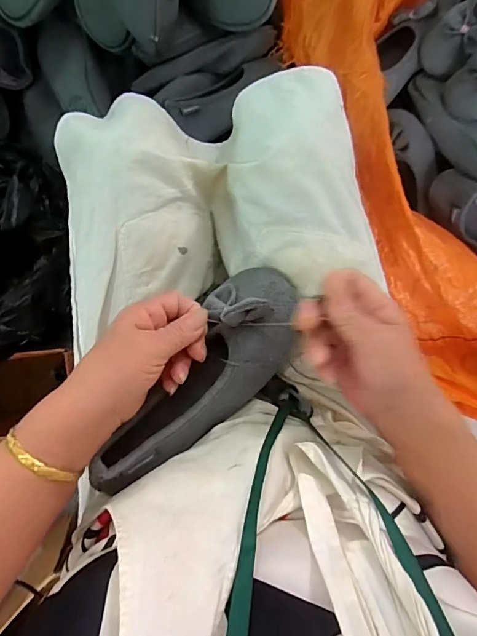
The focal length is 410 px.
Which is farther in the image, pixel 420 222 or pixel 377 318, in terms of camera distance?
pixel 420 222

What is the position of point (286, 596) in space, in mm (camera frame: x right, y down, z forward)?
(24, 137, 204)

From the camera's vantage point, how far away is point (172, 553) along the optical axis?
217 mm

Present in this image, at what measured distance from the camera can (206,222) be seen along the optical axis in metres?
0.44

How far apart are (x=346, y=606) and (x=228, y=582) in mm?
57

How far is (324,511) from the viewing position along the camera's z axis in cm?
25.0

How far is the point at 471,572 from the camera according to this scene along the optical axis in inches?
12.53

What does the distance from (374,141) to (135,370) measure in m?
0.47

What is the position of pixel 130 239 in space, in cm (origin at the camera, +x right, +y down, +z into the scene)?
(-9.8, -7.1, 37.8)

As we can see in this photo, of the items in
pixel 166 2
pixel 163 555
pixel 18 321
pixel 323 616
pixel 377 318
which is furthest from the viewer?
pixel 166 2

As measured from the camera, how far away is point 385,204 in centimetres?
59.6

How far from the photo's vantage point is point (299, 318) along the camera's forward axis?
0.32 meters

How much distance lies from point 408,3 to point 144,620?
953 millimetres

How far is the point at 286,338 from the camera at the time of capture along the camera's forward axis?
365 millimetres

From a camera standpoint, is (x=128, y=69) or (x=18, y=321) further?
(x=128, y=69)

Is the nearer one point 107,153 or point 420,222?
point 107,153

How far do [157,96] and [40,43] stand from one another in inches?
8.28

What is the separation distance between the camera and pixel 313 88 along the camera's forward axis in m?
0.39

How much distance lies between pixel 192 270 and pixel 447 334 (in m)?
0.55

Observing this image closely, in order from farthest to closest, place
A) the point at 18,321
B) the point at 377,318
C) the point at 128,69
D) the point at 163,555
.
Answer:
the point at 128,69 > the point at 18,321 > the point at 377,318 > the point at 163,555

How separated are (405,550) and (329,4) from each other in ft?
2.26

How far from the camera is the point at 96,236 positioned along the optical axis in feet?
1.25

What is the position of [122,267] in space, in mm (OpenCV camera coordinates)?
(-107, -46, 380)
